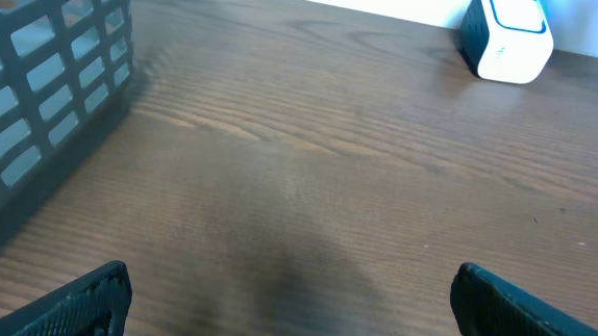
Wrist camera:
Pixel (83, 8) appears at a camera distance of 20 centimetres.
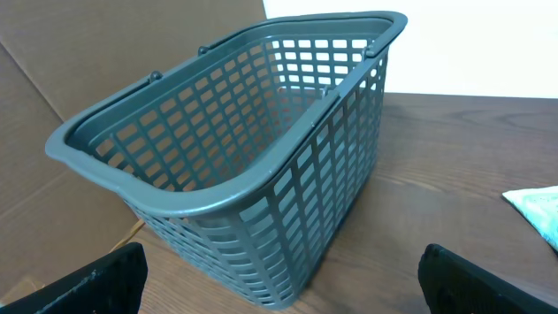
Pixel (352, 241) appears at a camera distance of 45 centimetres.
